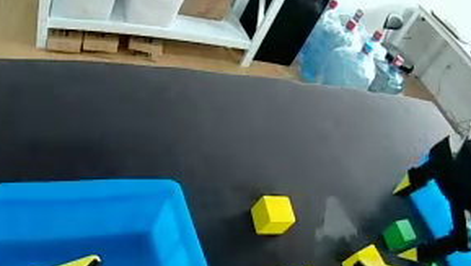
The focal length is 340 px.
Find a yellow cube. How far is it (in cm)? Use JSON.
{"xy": [272, 211], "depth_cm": 32.7}
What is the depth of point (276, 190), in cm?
38.8
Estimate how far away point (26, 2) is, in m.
1.56
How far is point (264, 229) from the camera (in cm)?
33.2
